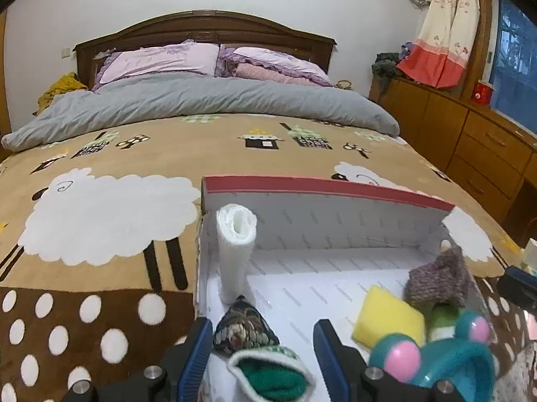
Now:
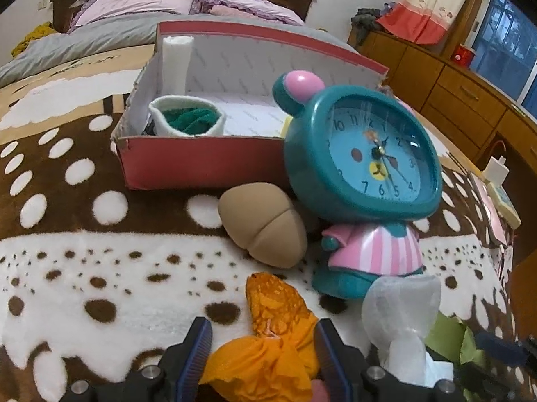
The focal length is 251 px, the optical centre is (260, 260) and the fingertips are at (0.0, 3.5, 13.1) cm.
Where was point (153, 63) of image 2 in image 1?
[205, 232]
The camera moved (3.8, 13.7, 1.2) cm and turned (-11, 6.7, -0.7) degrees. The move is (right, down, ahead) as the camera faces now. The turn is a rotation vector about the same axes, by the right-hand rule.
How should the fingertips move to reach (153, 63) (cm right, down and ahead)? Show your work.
Match in image 1: (205, 232)
Lens distortion: too large to triangulate
Depth ≈ 17.6 cm
Right of the camera ≈ -10.7 cm
Down from the camera ≈ -19.7 cm
From the fingertips = (right, down, depth) - fingertips = (-10.7, -19.7, 17.6) - (0.0, 3.5, 13.1) = (-10.7, -23.2, 4.5) cm
Would the fingertips close on that exact spot? no
